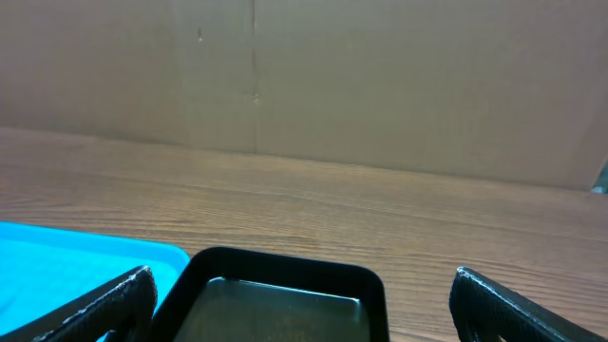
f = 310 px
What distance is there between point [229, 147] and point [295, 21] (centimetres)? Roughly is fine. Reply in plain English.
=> Straight-line distance, point [229, 147] to point [295, 21]: 28 centimetres.
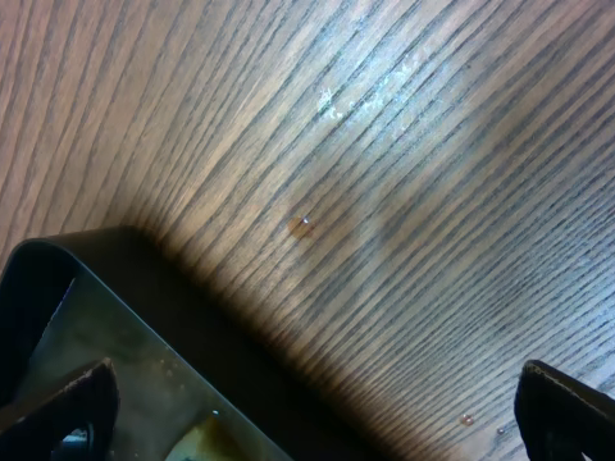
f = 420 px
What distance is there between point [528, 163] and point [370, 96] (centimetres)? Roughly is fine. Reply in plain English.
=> Straight-line distance, point [528, 163] to point [370, 96]: 6 centimetres.
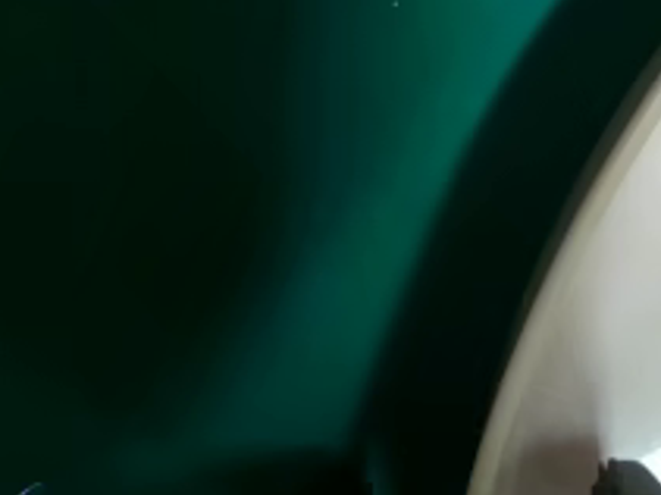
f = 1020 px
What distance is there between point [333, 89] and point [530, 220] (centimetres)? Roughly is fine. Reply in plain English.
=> Straight-line distance, point [333, 89] to point [530, 220]: 2 centimetres.
